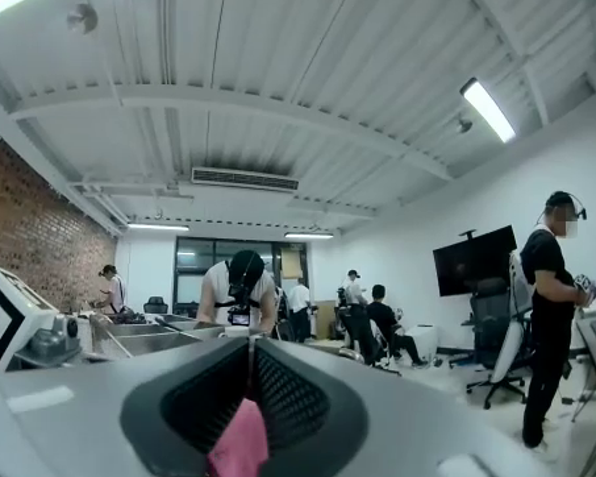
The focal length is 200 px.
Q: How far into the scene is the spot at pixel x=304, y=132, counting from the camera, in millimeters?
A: 2168
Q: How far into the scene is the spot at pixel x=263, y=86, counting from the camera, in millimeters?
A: 1586
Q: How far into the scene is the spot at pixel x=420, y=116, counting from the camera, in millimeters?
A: 2061
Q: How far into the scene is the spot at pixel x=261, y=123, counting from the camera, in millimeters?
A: 1946
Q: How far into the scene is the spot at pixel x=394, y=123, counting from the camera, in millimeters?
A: 2159
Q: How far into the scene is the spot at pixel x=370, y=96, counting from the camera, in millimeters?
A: 1831
